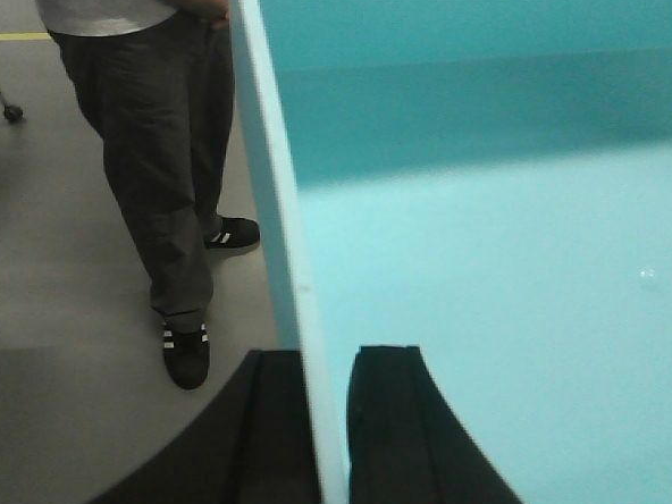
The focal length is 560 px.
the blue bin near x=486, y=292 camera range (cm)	24
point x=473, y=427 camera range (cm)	23
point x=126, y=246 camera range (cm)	160
